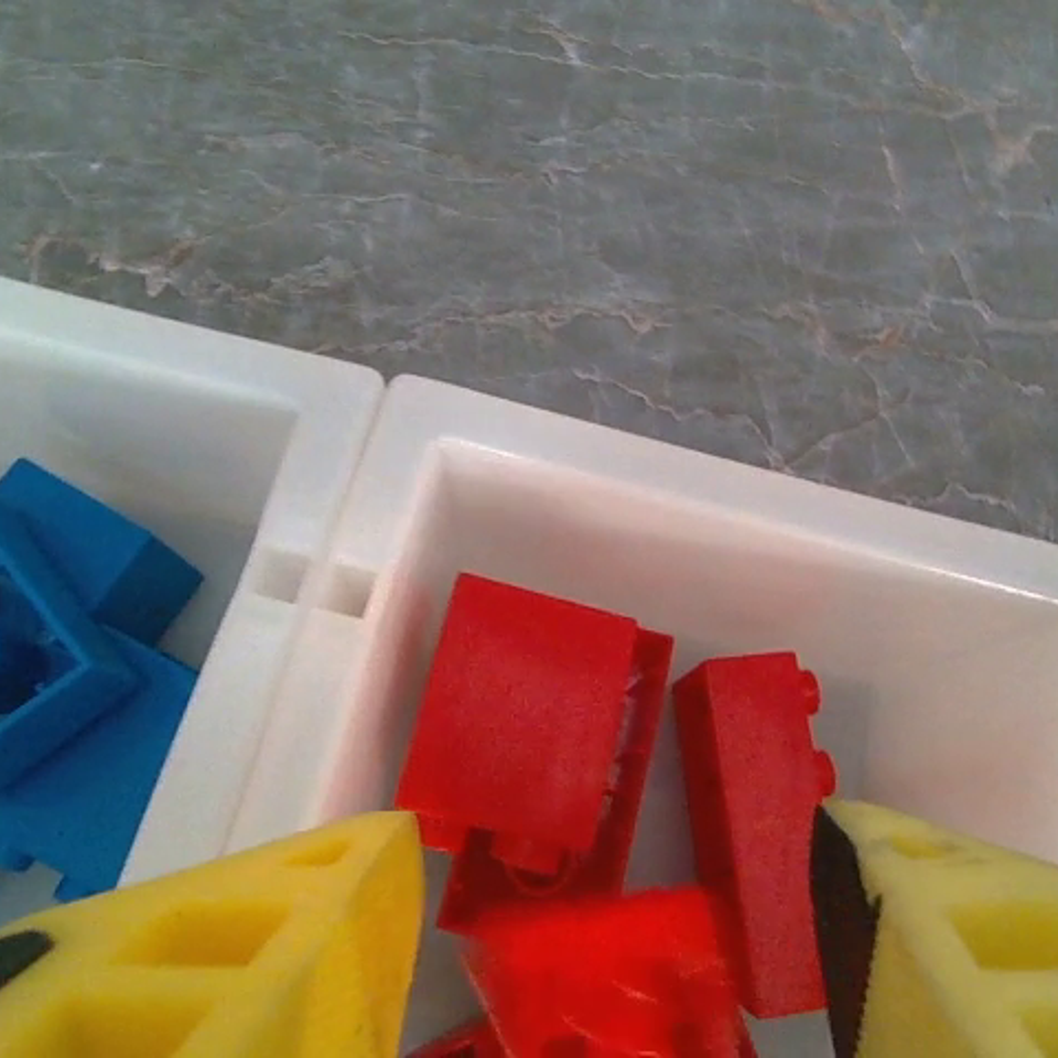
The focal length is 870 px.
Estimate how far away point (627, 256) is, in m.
0.24
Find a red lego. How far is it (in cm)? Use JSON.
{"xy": [759, 781], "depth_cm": 16.1}
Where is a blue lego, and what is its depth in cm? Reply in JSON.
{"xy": [128, 578], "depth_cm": 16.6}
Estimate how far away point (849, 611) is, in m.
0.15
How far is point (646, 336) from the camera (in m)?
0.23
